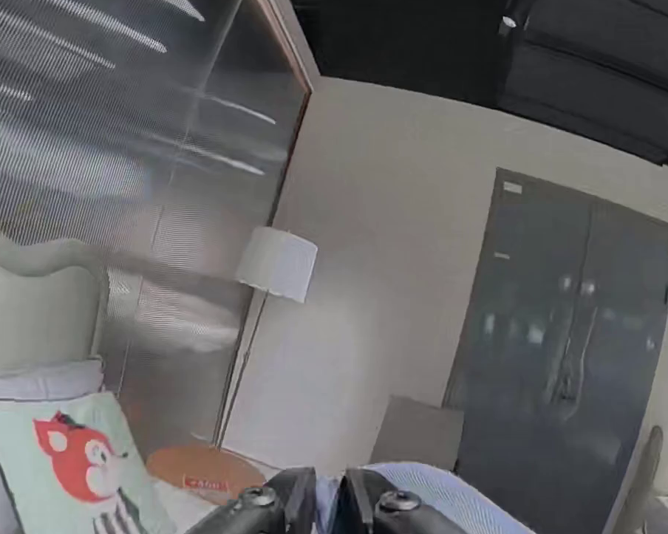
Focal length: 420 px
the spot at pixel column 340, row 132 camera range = 2.82 m.
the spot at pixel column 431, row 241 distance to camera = 2.62 m.
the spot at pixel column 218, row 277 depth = 2.23 m.
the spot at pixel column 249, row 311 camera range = 2.71 m.
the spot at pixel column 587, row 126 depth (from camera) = 2.45 m.
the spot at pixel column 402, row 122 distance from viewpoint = 2.76 m.
